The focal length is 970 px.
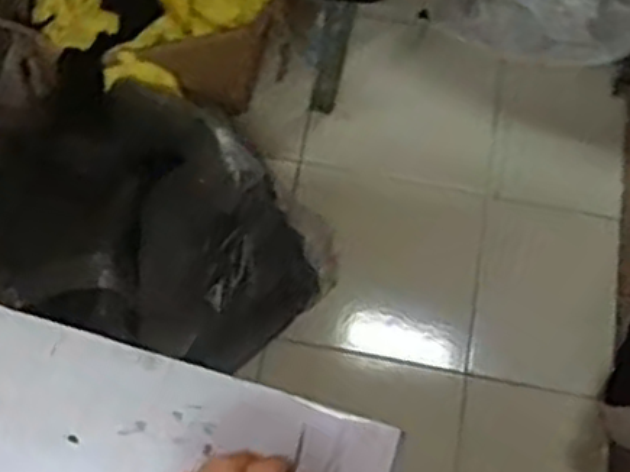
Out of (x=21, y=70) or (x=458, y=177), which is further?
(x=458, y=177)

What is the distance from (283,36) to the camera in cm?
151.1

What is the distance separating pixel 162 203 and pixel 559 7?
70.1cm

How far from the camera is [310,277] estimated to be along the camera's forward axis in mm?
1482

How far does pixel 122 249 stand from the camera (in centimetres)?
126.2

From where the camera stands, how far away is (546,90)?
1.620m

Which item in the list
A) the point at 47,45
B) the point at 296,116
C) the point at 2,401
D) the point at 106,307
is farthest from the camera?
the point at 296,116

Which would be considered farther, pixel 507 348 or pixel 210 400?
pixel 507 348

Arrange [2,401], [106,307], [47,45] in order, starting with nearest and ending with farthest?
[2,401]
[106,307]
[47,45]

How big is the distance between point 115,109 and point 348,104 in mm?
410

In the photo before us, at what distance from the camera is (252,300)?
1379 millimetres

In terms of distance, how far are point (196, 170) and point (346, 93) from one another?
0.344 meters

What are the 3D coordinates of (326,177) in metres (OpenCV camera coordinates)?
(0.017, -0.094, 1.572)

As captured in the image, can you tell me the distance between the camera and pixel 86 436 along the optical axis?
550 mm

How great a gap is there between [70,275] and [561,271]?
755 mm

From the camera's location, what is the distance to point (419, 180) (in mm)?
1585

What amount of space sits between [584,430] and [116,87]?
0.837 metres

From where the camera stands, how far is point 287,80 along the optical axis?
158.4cm

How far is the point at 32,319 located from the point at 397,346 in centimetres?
96.3

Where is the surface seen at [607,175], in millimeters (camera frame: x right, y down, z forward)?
(466, -95, 1592)

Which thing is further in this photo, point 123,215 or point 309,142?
point 309,142

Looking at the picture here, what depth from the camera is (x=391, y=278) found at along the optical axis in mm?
1522

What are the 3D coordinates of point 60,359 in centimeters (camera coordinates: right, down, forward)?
(-15.2, 7.4, 56.7)
